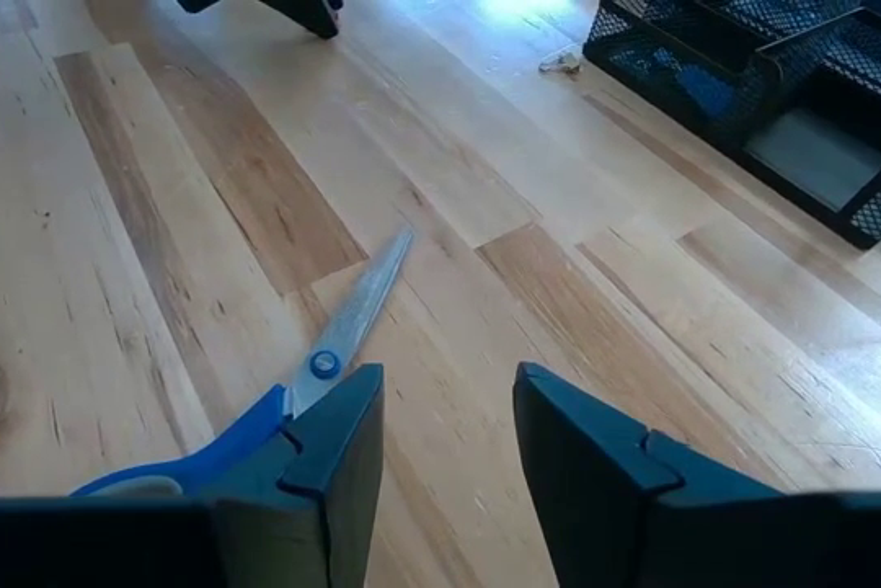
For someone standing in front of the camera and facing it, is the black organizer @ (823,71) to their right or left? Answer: left
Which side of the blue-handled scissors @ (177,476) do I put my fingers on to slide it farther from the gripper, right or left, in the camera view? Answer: right
